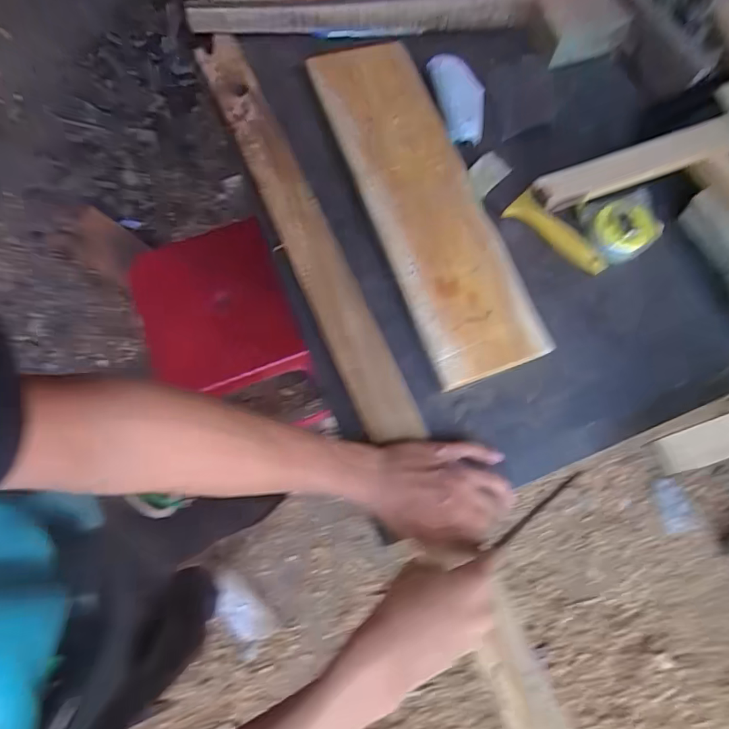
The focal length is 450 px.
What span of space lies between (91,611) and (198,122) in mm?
1386

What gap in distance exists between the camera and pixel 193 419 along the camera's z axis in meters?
0.245

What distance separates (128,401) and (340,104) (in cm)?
42.8

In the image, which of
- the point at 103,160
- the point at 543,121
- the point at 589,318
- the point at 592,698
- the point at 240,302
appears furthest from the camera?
the point at 103,160

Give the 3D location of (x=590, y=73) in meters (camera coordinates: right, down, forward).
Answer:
(0.274, -0.350, 0.539)

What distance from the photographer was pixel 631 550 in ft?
3.325

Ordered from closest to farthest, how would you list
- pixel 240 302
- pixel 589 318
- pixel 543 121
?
pixel 589 318 → pixel 543 121 → pixel 240 302

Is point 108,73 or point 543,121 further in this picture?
point 108,73

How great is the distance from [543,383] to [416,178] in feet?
0.827

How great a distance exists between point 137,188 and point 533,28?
1.229 meters

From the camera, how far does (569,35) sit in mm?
524

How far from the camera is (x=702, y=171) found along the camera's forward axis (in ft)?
1.458

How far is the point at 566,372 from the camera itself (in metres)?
0.441

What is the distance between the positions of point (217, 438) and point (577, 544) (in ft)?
3.413

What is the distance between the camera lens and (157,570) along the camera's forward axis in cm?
51.5

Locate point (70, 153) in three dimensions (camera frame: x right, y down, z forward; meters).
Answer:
(-0.898, -0.644, 1.444)

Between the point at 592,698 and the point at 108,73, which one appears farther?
the point at 108,73

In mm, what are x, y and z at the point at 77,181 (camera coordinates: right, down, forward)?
(-855, -546, 1408)

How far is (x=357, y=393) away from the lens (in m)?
0.423

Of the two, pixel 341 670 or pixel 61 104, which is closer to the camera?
pixel 341 670

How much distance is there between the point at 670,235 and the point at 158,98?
162.6 centimetres

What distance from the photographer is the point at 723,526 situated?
98.0cm

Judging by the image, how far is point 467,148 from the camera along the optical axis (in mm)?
500
